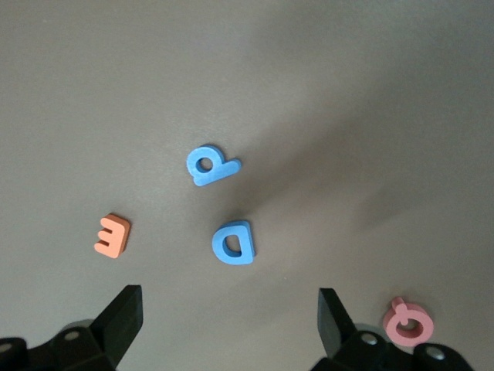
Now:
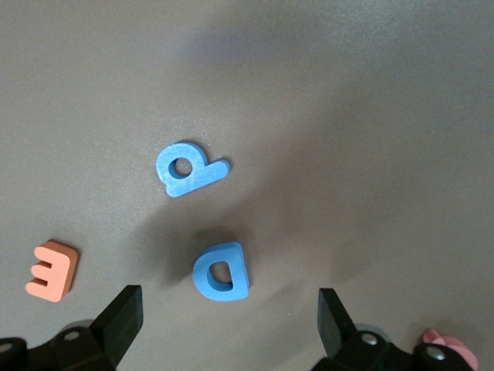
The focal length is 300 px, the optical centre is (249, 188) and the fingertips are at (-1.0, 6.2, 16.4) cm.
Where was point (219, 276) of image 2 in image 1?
[231, 246]
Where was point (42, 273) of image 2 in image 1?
[105, 237]
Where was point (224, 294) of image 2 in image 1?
[234, 259]
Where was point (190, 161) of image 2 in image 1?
[211, 160]
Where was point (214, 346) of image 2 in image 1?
[228, 299]
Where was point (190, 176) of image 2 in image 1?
[211, 171]
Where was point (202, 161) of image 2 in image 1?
[220, 161]
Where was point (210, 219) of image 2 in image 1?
[225, 202]
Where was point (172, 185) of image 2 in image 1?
[198, 177]
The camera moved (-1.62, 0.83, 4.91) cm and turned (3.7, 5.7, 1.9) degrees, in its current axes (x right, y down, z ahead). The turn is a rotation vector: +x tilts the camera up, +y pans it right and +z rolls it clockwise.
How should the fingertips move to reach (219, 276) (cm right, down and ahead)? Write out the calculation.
In image 1: (231, 246)
Lens distortion: small
Corrected for the turn = (231, 246) rotated by (-3.7, -5.7, -1.9) degrees = (203, 268)
Parallax in x = 203 − 219 = -16 px
Pixels from centre = 203 − 249 = -46 px
Depth = (focal length × move right − pixels from centre × move ahead) / parallax = (300 × (-1.62) − (-46) × 4.91) / (-16) = (-486 − (-225.86)) / (-16) = -260.14 / (-16) = 16.3 cm
Right of the camera = (x − centre x) × depth / focal length = (219 − 249) × 16.3 / 300 = -1.6 cm
Down from the camera = (y − centre y) × depth / focal length = (276 − 188) × 16.3 / 300 = 4.8 cm
Offset = (right, down, depth) − fingertips = (-1.6, 4.8, 16.3) − (-1.0, 6.2, 16.4) = (-0.6, -1.4, -0.1) cm
If I closed now, would that point be between the fingertips? maybe
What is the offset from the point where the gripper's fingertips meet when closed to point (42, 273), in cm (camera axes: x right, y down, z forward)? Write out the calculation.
In image 1: (105, 237)
Lens distortion: small
Corrected for the turn = (105, 237) rotated by (-3.7, -5.7, -1.9) degrees = (66, 266)
Parallax in x = 66 − 42 = 24 px
Pixels from centre = 66 − 249 = -183 px
Depth = (focal length × move right − pixels from centre × move ahead) / parallax = (300 × (-1.62) − (-183) × 4.91) / 24 = (-486 − (-898.53)) / 24 = 412.53 / 24 = 17.2 cm
Right of the camera = (x − centre x) × depth / focal length = (42 − 249) × 17.2 / 300 = -11.9 cm
Down from the camera = (y − centre y) × depth / focal length = (273 − 188) × 17.2 / 300 = 4.9 cm
Offset = (right, down, depth) − fingertips = (-11.9, 4.9, 17.2) − (-1.0, 6.2, 16.4) = (-10.9, -1.3, 0.8) cm
If I closed now, would that point be between the fingertips? no
